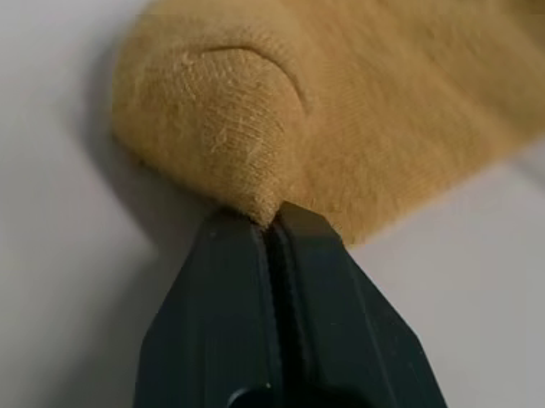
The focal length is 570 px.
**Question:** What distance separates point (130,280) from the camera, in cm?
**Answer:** 9.3 centimeters.

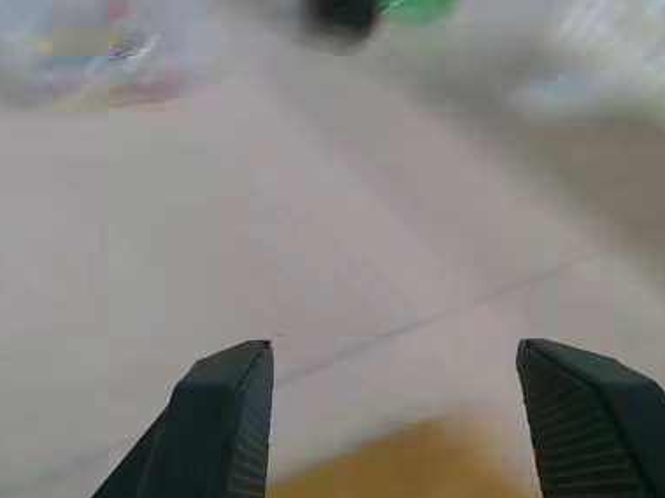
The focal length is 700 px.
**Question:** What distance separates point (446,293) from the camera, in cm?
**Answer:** 27.7 centimeters.

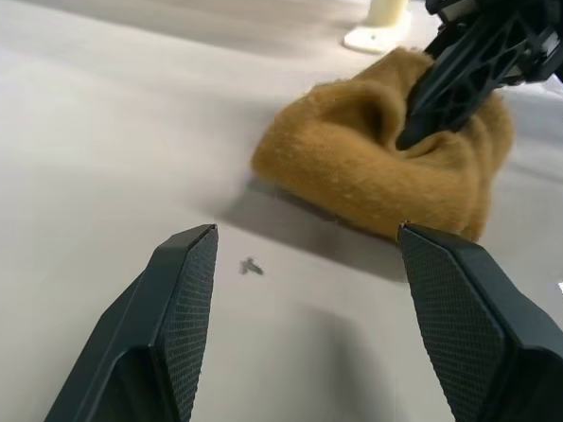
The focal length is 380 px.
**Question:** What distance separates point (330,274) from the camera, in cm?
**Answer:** 12.7 centimeters.

